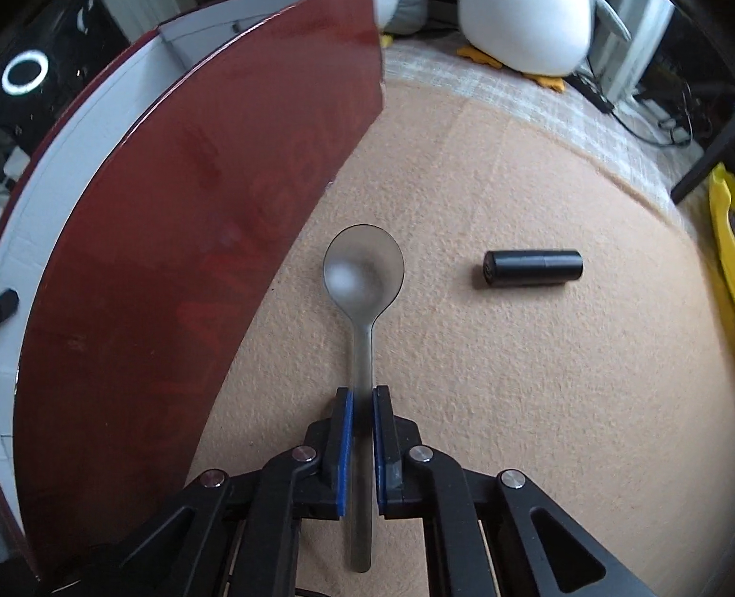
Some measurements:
Relative to the camera, is the spot at (x=486, y=329) farther off than the spot at (x=243, y=149)? (yes/no)
Yes

Relative to the camera, is the spot at (x=497, y=149) farther off than the spot at (x=362, y=66)? (yes/no)
Yes

How far back from the lens is the spot at (x=203, y=400) in centimetres? Round it. Use a full sentence.
Along the camera's viewing axis, the spot at (x=203, y=400) is 12 centimeters out.

Please estimate how far the spot at (x=203, y=400) lies from the spot at (x=222, y=317). [centimetres] Round it. Use a full sentence.
The spot at (x=222, y=317) lies at a distance from the spot at (x=203, y=400) of about 4 centimeters.

What is the depth value of the spot at (x=222, y=317) in centimetres? Round it. Use a full sentence.
From the look of it, the spot at (x=222, y=317) is 11 centimeters from the camera.

What's the camera's distance to the spot at (x=511, y=266) in centimetres? Round it. Use a full sentence.
The z-distance from the camera to the spot at (x=511, y=266) is 12 centimeters.

